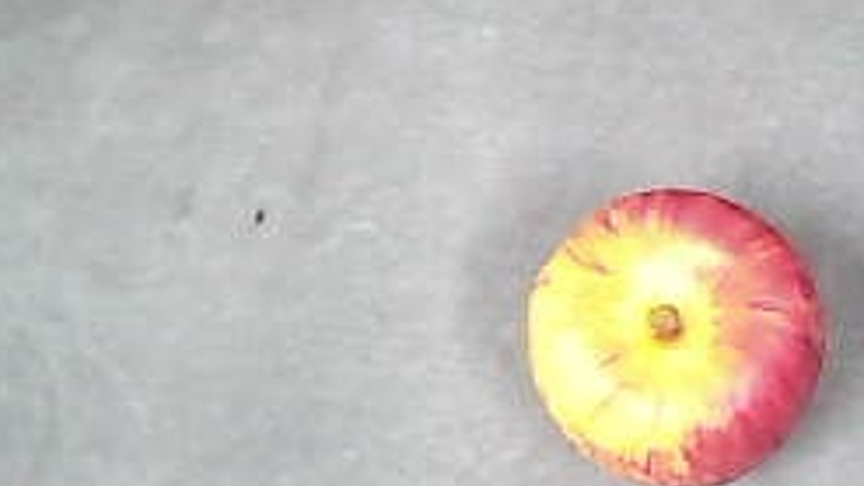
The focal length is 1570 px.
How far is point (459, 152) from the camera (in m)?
0.47
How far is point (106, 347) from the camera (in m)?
0.46
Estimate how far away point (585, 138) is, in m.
0.46
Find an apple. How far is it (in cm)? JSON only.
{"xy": [673, 330], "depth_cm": 36.7}
